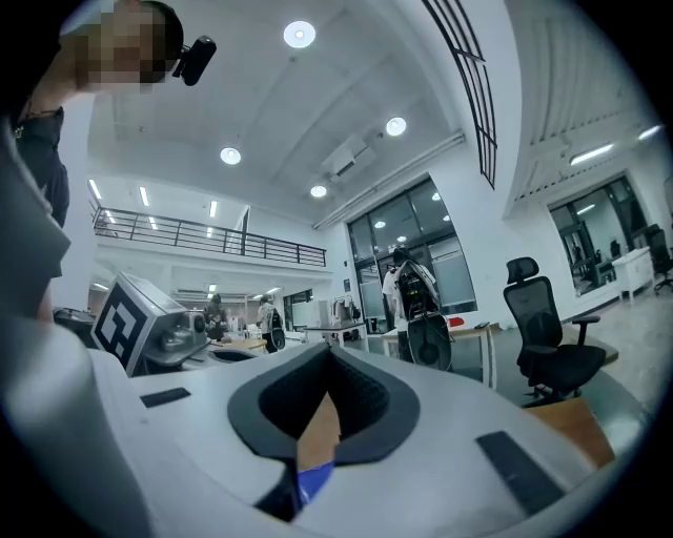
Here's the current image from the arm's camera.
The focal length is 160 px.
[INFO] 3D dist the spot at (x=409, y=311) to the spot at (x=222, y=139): 517.8 centimeters
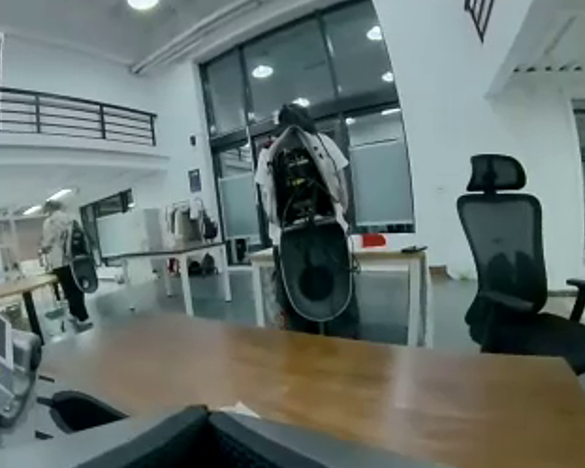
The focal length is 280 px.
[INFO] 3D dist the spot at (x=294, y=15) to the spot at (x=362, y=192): 280.3 centimeters
